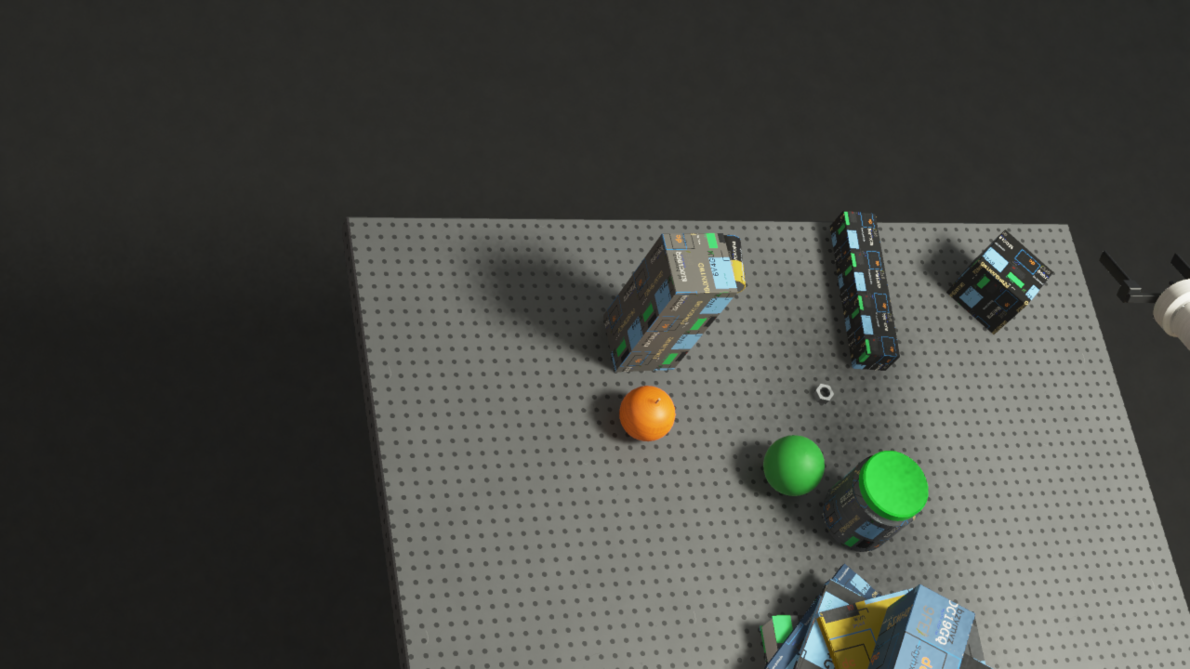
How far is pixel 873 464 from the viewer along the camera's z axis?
2.03m

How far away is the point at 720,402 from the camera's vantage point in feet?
6.98

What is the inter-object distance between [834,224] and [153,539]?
1.15 meters

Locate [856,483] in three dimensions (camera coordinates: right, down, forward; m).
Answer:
(0.279, 0.159, 2.033)

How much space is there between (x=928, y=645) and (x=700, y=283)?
1.413 ft

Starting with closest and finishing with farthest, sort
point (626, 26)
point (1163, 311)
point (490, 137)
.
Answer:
point (1163, 311) → point (490, 137) → point (626, 26)

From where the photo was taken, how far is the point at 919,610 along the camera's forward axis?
1923mm

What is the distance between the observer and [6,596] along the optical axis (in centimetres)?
268.9

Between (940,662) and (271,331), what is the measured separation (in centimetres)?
143.9

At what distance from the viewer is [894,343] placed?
2.19 m

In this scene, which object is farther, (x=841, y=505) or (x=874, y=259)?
(x=874, y=259)

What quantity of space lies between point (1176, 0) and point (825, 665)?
255.0 centimetres

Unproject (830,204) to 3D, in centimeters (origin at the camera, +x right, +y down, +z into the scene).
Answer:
(43.2, -23.8, 349.3)

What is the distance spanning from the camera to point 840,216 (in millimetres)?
2265

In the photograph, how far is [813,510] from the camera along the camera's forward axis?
210.4 cm

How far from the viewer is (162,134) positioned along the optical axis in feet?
10.19

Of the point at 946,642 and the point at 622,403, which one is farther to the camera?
the point at 622,403
